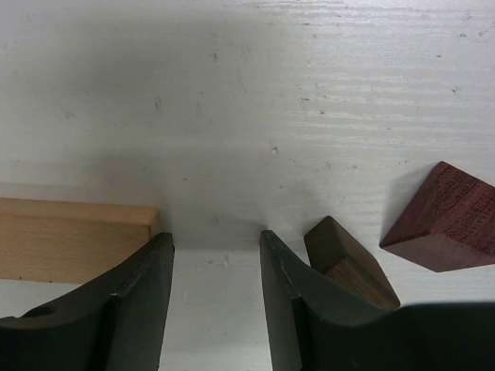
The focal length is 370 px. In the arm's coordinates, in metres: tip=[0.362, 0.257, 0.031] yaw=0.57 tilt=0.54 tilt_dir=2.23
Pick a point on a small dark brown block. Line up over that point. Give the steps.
Small dark brown block: pixel (336, 255)
Spot straight below the gripper: (216, 236)
Error right in the picture ≈ 0.043 m
Error up in the picture ≈ 0.006 m (measured in the arm's xy plane; from this camera angle, the point appears below the landing spot)
Picture right, in the arm's axes = (cos(yaw), sin(yaw)) = (cos(0.57), sin(0.57)) = (0.842, 0.540)
Picture up, in the arm's axes = (-sin(yaw), cos(yaw)) = (-0.540, 0.842)
Move = error right × picture right + error up × picture up = 0.043 × (0.842, 0.540) + 0.006 × (-0.540, 0.842) = (0.033, 0.028) m
New position = tip + move = (0.362, 0.257) + (0.033, 0.028) = (0.395, 0.285) m
Distance to move = √(0.033² + 0.028²) = 0.043 m
Lined up before the move (within 0.02 m)? 0.043 ≥ 0.02, so no
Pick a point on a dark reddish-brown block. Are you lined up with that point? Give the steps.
Dark reddish-brown block: pixel (449, 228)
Spot straight below the gripper: (216, 236)
Error right in the picture ≈ 0.082 m
Error up in the picture ≈ 0.011 m
Picture right, in the arm's axes = (cos(yaw), sin(yaw)) = (cos(0.57), sin(0.57)) = (0.842, 0.540)
Picture up, in the arm's axes = (-sin(yaw), cos(yaw)) = (-0.540, 0.842)
Move = error right × picture right + error up × picture up = 0.082 × (0.842, 0.540) + 0.011 × (-0.540, 0.842) = (0.063, 0.054) m
New position = tip + move = (0.362, 0.257) + (0.063, 0.054) = (0.425, 0.311) m
Distance to move = √(0.063² + 0.054²) = 0.083 m
Lined up (within 0.02 m)? 0.083 ≥ 0.02, so no
